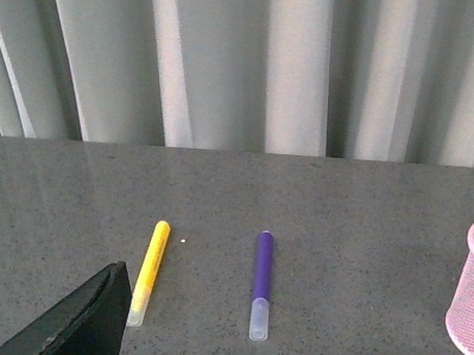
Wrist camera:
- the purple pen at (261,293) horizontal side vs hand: left
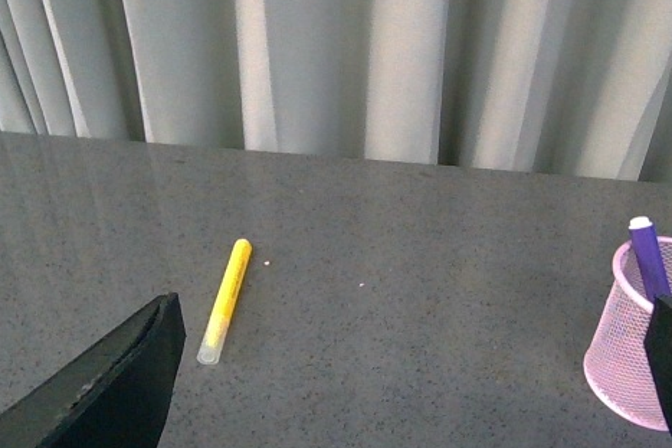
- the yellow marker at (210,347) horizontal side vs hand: left
